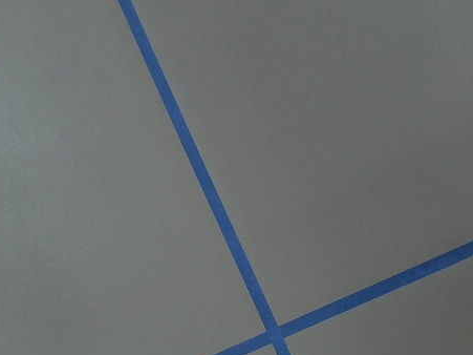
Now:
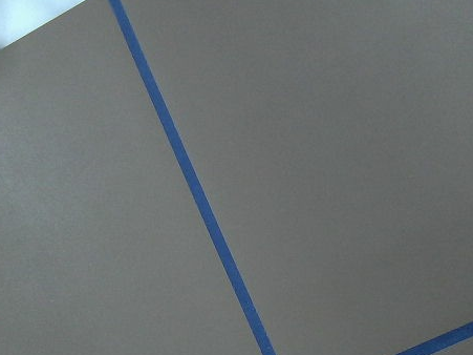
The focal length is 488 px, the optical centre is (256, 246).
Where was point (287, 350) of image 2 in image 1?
[271, 279]
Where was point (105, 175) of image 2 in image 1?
[79, 101]
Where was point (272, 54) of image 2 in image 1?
out of view
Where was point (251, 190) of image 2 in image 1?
[233, 114]
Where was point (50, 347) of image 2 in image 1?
[28, 280]
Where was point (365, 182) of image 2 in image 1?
[352, 104]
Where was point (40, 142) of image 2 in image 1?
[10, 66]
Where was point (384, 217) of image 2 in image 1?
[371, 141]
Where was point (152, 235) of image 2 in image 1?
[130, 163]
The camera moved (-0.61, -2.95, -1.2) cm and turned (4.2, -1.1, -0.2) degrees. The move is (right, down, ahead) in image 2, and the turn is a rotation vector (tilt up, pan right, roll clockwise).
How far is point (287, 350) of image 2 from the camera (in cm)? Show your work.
Match in image 1: (271, 279)
Lens distortion: small
Without the rotation = (271, 279) rotated by (-4.2, 1.1, 0.2) degrees = (280, 315)
Shift in y = 315 - 350 = -35 px
Pixels from centre = 315 - 246 = 69 px
Depth = (focal length * move down - pixels from centre * move ahead) / shift = (488 * (-2.95) - 69 * (-1.2)) / (-35) = (-1439.6 - (-82.8)) / (-35) = -1356.8 / (-35) = 38.8 cm
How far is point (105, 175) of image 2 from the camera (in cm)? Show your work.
Match in image 1: (79, 101)
Lens distortion: small
Without the rotation = (79, 101) rotated by (-4.2, 1.1, 0.2) degrees = (93, 139)
Shift in y = 139 - 175 = -36 px
Pixels from centre = 139 - 246 = -107 px
Depth = (focal length * move down - pixels from centre * move ahead) / shift = (488 * (-2.95) - (-107) * (-1.2)) / (-36) = (-1439.6 - 128.4) / (-36) = -1568 / (-36) = 43.6 cm
